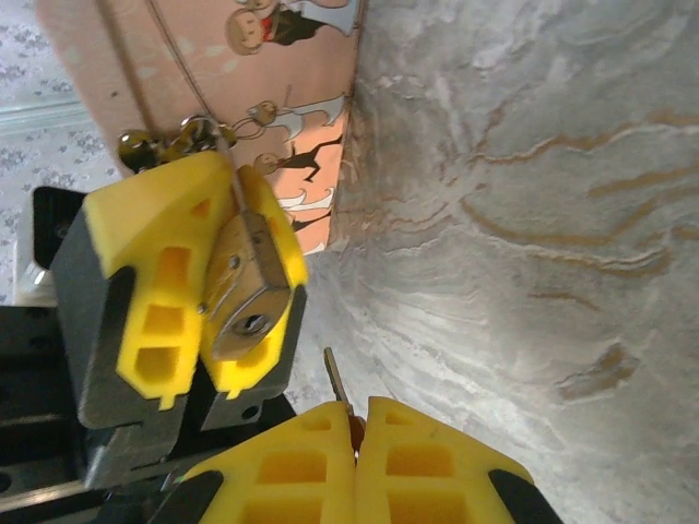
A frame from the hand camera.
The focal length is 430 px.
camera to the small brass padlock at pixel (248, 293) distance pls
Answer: 0.097 meters
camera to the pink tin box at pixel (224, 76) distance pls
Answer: 0.130 meters
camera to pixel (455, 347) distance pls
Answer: 0.133 meters
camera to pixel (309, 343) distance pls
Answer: 0.440 meters
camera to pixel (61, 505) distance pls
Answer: 0.110 meters
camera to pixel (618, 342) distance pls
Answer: 0.074 meters
